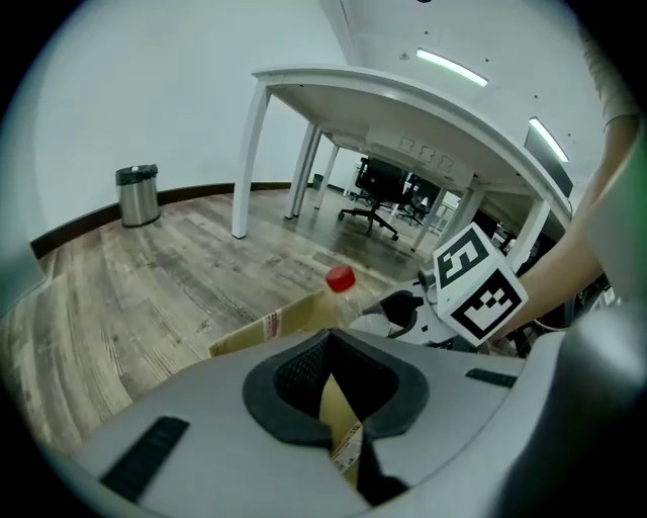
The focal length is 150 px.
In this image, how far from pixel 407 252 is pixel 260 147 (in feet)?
5.909

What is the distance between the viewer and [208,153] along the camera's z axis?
0.866 metres

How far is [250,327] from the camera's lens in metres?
0.234

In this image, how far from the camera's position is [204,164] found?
0.886m

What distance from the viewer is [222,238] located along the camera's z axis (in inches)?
25.91

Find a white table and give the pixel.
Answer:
[405,111]

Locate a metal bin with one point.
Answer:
[135, 193]

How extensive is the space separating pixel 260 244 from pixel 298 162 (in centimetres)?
61.7

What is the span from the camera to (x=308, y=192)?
7.576 ft

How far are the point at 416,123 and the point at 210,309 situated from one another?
1.001 meters

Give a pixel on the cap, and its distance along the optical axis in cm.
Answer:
(340, 278), 15.6 cm

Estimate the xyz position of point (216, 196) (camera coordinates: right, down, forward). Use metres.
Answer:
(-0.910, -0.495, 1.072)

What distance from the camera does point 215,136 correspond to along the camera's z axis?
83.3 centimetres

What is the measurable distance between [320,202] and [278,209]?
22.22 inches

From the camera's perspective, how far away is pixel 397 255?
1214 mm

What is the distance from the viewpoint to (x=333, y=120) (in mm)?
721

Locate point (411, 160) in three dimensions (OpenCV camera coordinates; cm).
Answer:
(47.9, -53.5, 70.8)

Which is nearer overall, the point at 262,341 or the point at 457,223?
the point at 262,341

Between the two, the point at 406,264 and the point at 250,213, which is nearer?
the point at 250,213

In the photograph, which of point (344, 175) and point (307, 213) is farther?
point (344, 175)
